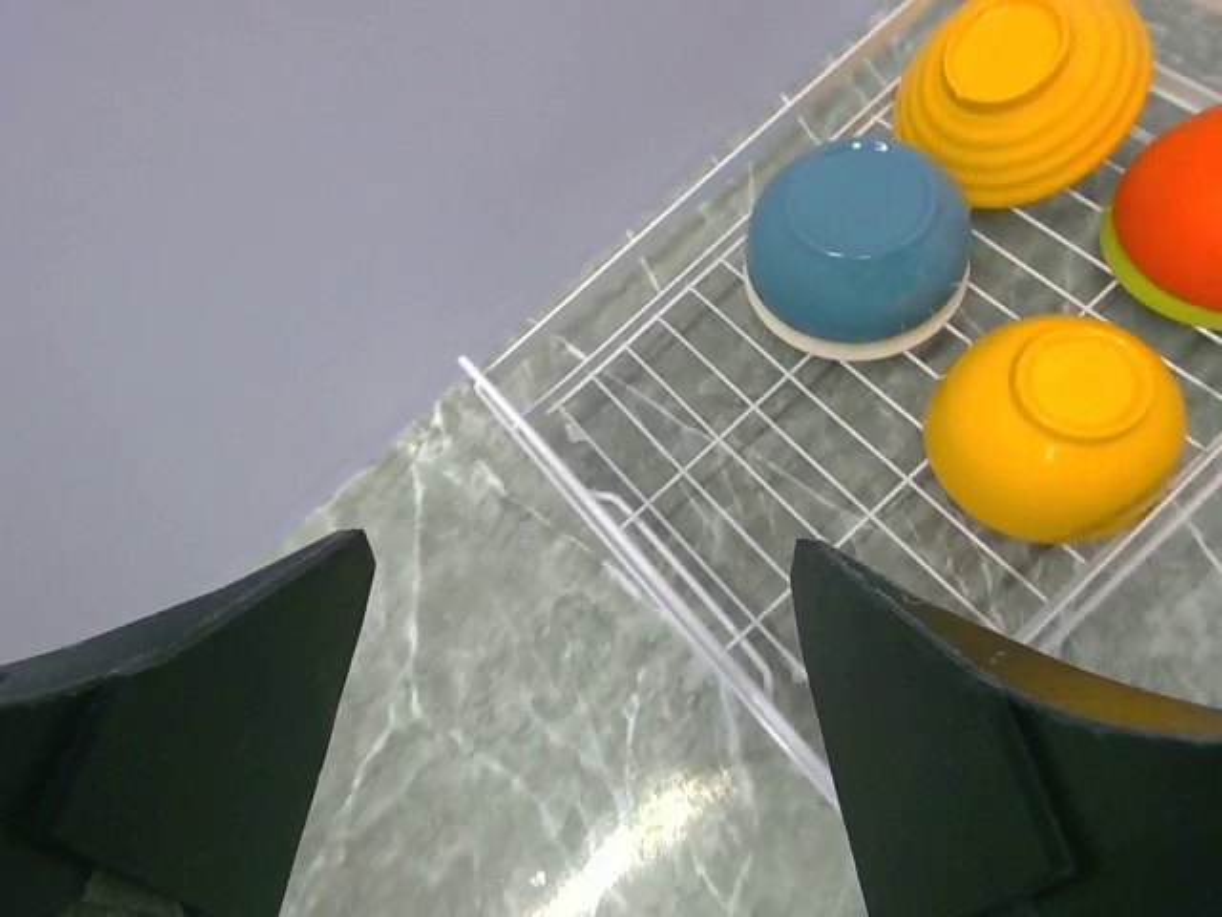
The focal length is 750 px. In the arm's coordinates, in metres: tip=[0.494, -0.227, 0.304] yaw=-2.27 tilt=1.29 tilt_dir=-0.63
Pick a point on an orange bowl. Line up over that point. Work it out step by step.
Orange bowl: at (1169, 195)
Going straight down, the gripper lands at: (724, 695)
Gap right in the image ≈ 0.230 m
Gap up in the image ≈ 0.213 m
Image right, in the arm's axes = (cos(yaw), sin(yaw)) = (cos(-2.27), sin(-2.27)) = (-0.644, -0.765)
Image up, in the arm's axes = (-sin(yaw), cos(yaw)) = (0.765, -0.644)
Move = gap right × image right + gap up × image up = 0.230 × (-0.644, -0.765) + 0.213 × (0.765, -0.644) = (0.015, -0.313) m
New position = tip + move = (0.494, -0.227) + (0.015, -0.313) = (0.509, -0.540) m
Distance to move = √(0.015² + (-0.313)²) = 0.313 m
Lined up to begin with (within 0.02 m)? 0.313 ≥ 0.02, so no
